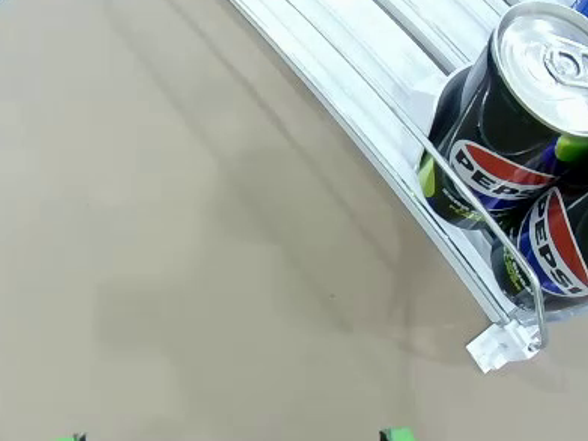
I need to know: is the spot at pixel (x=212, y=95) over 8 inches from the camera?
yes
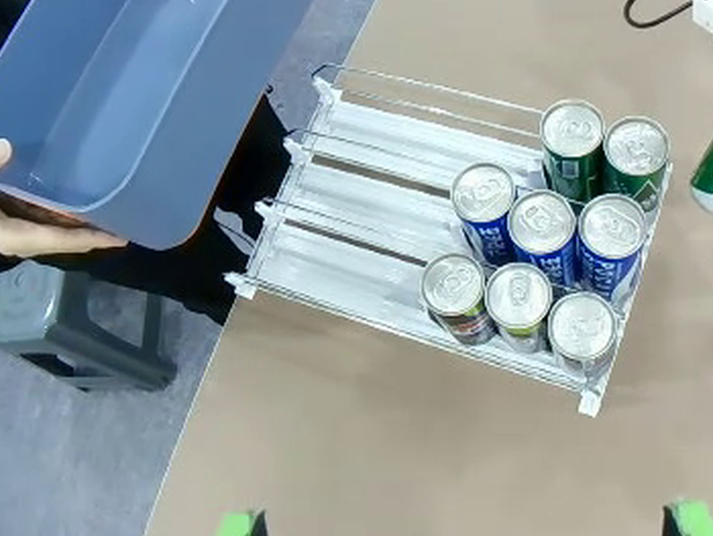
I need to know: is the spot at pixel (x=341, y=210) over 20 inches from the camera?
yes
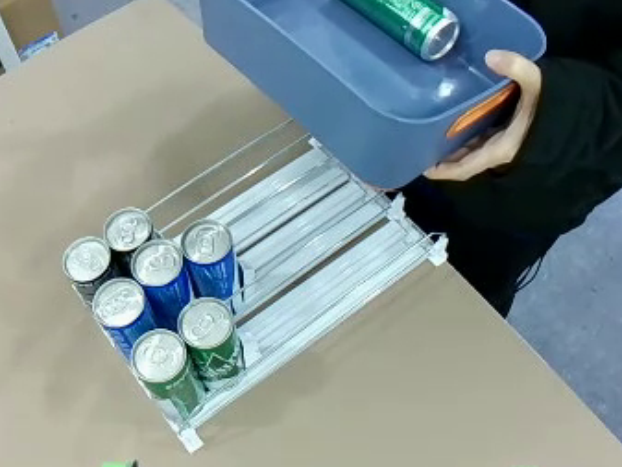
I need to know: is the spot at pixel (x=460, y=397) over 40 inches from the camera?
no
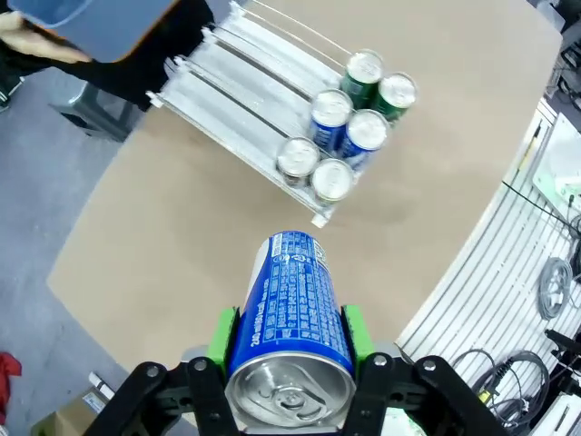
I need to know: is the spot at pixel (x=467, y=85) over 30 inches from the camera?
no
